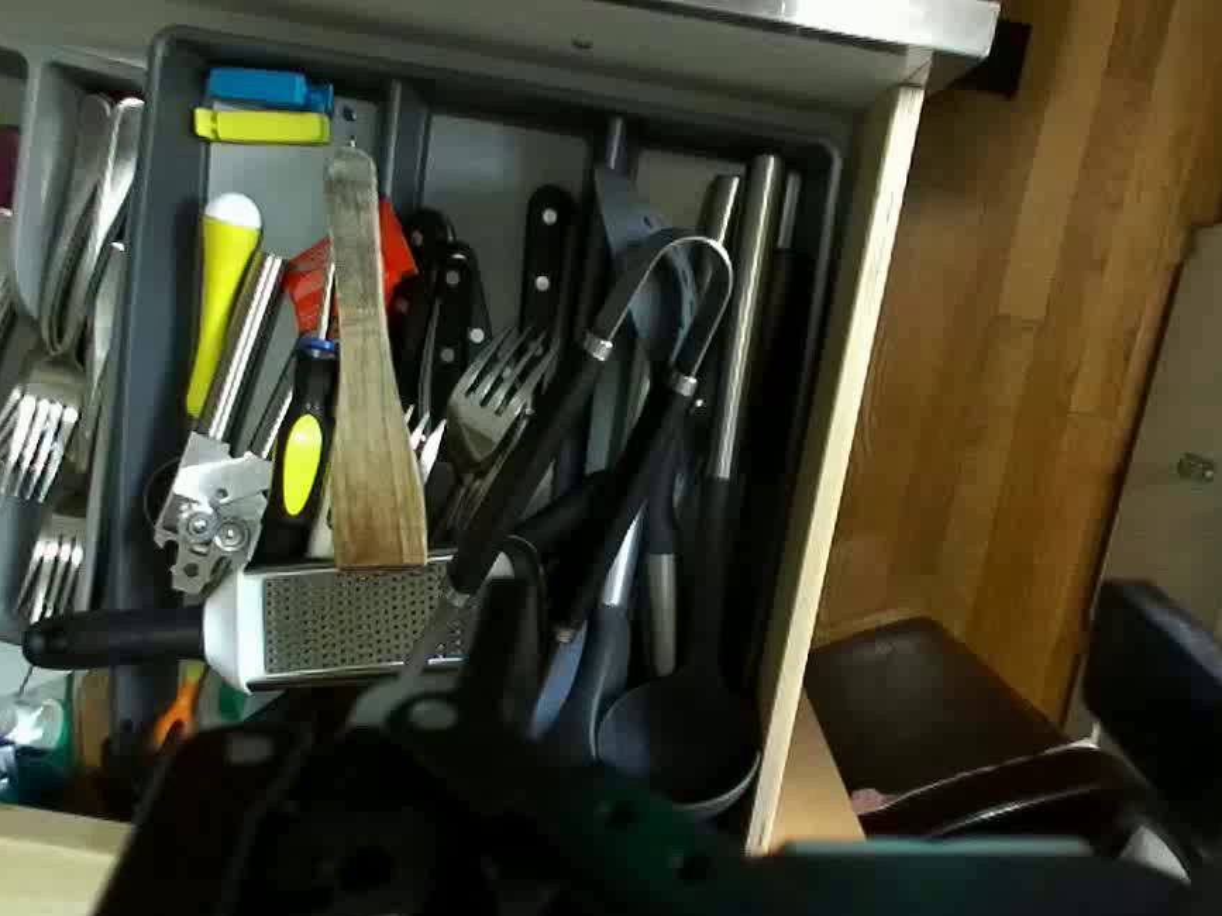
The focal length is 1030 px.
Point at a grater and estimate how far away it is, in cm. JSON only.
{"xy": [338, 619], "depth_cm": 53.6}
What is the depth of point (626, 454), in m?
0.493
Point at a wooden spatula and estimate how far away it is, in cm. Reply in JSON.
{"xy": [371, 367], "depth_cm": 51.4}
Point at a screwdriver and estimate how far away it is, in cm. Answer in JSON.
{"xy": [302, 436], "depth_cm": 51.3}
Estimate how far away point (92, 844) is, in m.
0.424
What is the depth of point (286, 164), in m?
0.529
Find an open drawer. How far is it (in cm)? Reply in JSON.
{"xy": [850, 407], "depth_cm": 47.4}
